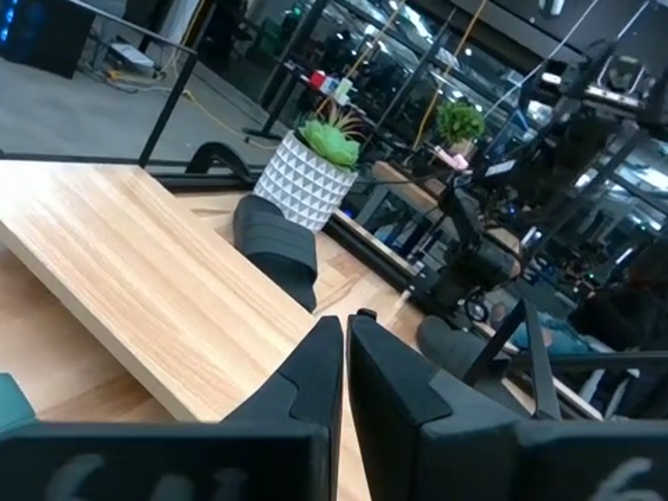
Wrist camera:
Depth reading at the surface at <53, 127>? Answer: ~2.25 meters.
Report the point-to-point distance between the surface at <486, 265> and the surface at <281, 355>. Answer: ~0.46 meters.
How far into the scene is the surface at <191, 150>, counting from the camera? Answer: ~3.19 meters.
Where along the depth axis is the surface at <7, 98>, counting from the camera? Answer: ~2.22 meters.
